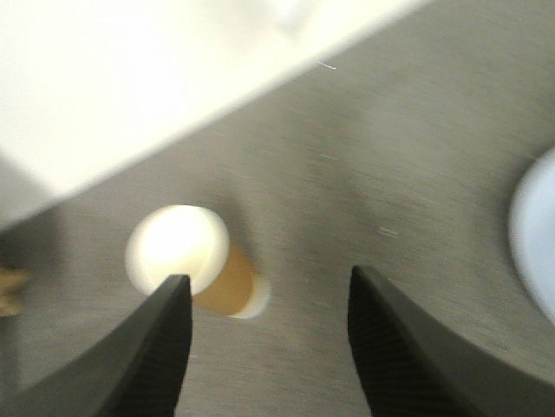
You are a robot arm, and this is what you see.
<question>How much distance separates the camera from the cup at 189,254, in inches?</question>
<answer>Close to 14.3 inches.</answer>
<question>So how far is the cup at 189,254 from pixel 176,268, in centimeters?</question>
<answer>approx 2.0 centimeters</answer>
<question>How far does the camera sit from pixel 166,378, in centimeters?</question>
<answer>Maybe 9.3 centimeters.</answer>
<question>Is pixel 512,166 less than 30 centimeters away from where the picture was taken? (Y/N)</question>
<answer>N</answer>
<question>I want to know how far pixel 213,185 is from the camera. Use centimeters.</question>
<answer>The camera is 53.2 centimeters from pixel 213,185.</answer>
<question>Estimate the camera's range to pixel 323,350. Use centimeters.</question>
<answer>The depth is 40.7 centimeters.</answer>
